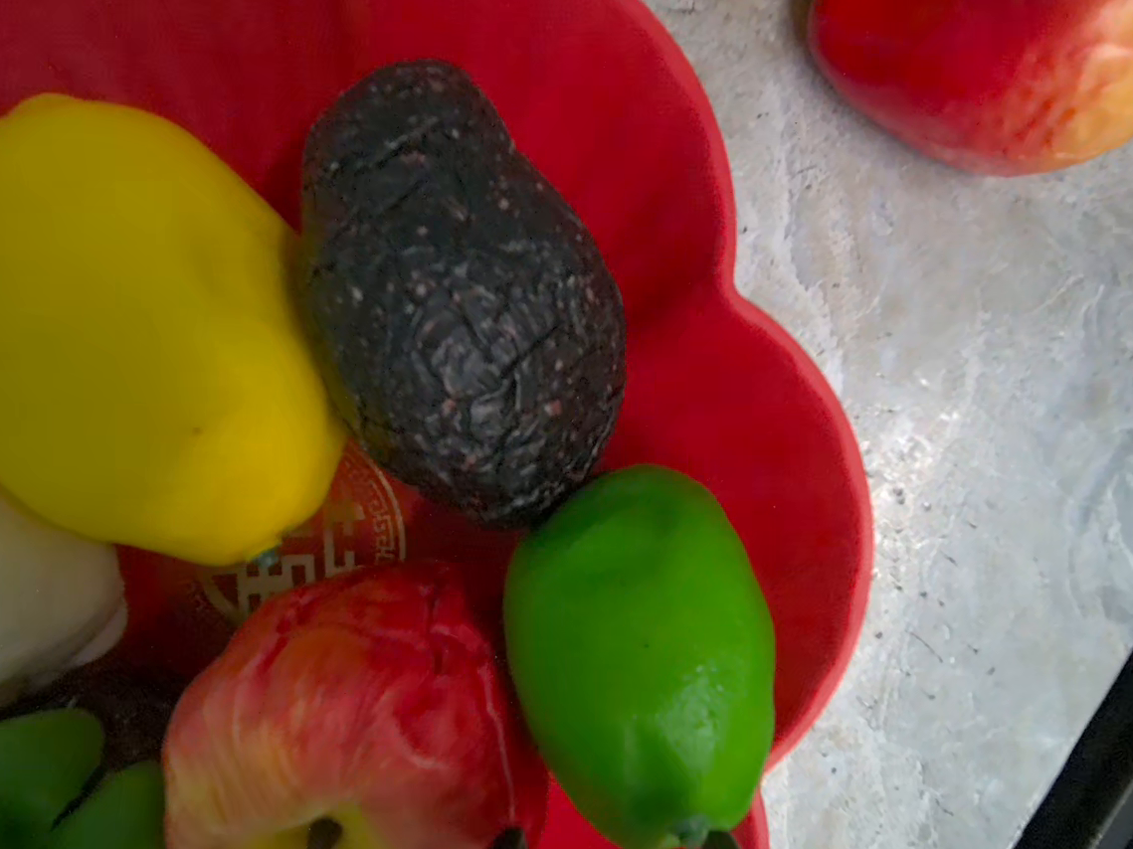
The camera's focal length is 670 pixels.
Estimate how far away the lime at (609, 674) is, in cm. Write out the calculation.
Real span ≈ 4.5 cm
Edges: (521, 707), (770, 616)
Apparent span = √((770 − 521)² + (707 − 616)²) = 265 px
Distance = focal length × real span ÷ apparent span = 670 × 4.5 ÷ 265 = 11.4 cm
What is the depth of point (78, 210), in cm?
10.7
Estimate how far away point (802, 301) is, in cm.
17.6
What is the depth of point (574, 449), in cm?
12.3
